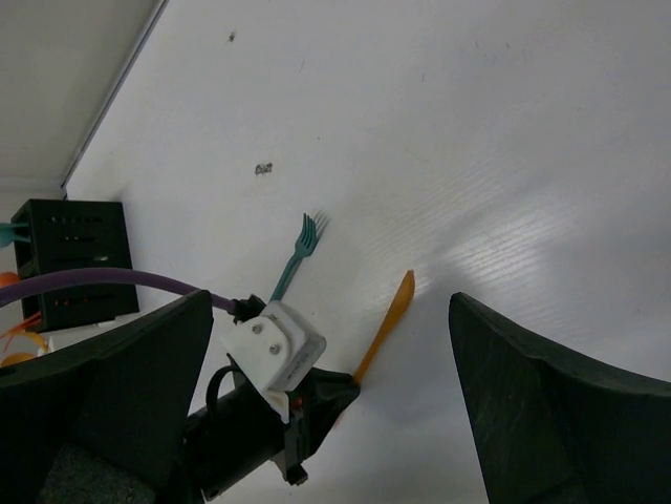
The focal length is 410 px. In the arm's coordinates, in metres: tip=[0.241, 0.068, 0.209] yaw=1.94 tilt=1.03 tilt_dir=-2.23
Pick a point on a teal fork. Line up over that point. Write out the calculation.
Teal fork: pixel (297, 257)
Spot straight below the gripper: (514, 266)
Error right in the picture ≈ -0.216 m
Error up in the picture ≈ -0.002 m
Picture right, in the arm's axes = (cos(yaw), sin(yaw)) = (cos(1.94), sin(1.94)) = (-0.361, 0.933)
Picture up, in the arm's axes = (-sin(yaw), cos(yaw)) = (-0.933, -0.361)
Move = error right · picture right + error up · picture up = -0.216 · (-0.361, 0.933) + (-0.002) · (-0.933, -0.361) = (0.080, -0.201) m
Goal = tip + move = (0.241, 0.068) + (0.080, -0.201) = (0.321, -0.133) m
Length of the move = √(0.080² + (-0.201)²) = 0.216 m
Lined up before moving (within 0.02 m)? 0.216 ≥ 0.02, so no
